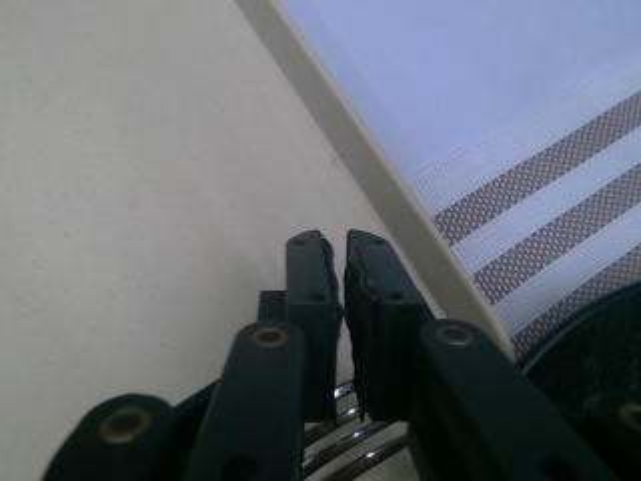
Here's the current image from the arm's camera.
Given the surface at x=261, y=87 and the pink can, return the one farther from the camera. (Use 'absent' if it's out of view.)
absent
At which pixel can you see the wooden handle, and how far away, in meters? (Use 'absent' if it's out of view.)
absent
